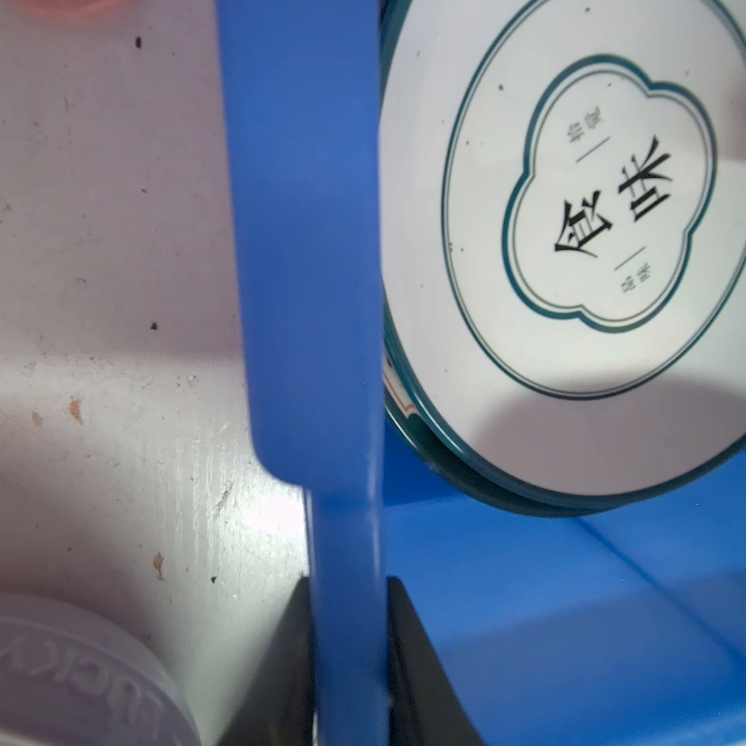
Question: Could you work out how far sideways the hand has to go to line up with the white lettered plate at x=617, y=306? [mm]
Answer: right: 97 mm

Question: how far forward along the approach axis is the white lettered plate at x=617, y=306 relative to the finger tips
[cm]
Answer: roughly 8 cm

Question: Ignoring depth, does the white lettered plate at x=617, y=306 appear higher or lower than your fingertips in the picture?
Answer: higher

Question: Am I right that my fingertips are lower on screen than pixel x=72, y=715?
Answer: no

